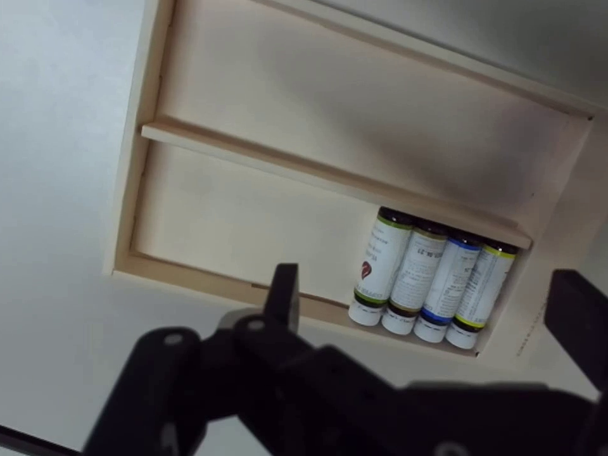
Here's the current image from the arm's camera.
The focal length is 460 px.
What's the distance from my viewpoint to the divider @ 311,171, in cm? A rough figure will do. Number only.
29
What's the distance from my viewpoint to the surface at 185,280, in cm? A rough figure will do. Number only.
30
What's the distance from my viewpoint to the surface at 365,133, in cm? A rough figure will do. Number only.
29
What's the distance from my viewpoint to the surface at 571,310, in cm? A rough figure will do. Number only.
14
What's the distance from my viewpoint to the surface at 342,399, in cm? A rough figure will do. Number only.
8
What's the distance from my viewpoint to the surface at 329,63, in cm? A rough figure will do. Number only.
27
